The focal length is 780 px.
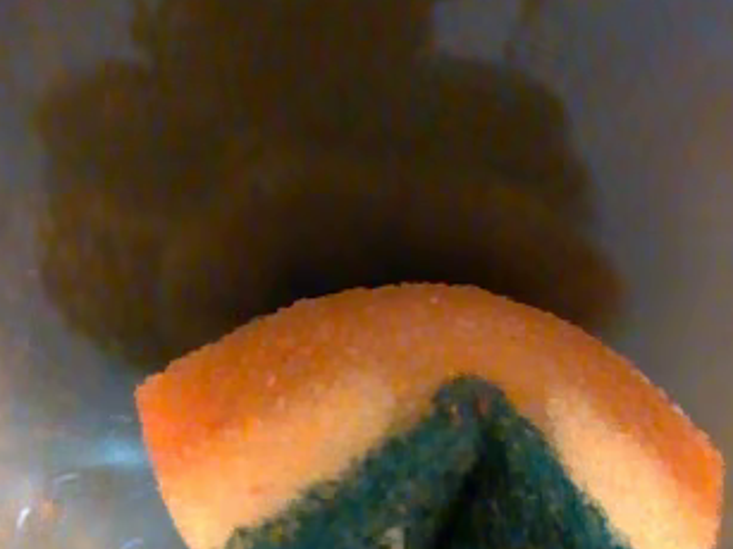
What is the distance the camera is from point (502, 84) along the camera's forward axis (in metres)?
0.079

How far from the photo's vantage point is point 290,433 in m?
0.064

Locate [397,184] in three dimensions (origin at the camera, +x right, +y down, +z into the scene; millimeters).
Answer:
(3, -9, 83)

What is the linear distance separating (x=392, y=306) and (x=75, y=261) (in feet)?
0.120

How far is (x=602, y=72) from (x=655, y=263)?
0.078 feet

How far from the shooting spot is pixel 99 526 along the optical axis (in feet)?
0.325

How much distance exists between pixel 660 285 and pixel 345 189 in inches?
1.55

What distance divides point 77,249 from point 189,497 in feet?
0.104

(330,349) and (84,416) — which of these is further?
(84,416)

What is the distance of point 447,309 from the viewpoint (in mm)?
69

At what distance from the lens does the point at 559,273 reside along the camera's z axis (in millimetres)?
89

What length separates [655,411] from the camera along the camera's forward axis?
70mm

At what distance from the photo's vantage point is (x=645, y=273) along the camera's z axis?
9.0 cm

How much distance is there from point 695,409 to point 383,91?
0.059m

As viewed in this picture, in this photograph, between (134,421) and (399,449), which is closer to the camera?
(399,449)

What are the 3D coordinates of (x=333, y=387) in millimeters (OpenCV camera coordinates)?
(-3, 9, 64)

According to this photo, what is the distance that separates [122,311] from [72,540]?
3.4 centimetres

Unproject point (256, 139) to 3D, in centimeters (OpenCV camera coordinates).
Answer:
(-1.1, -1.4, 8.0)

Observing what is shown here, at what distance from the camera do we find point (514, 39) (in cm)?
7.8

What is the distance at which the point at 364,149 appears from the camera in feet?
0.267

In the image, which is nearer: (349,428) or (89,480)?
(349,428)
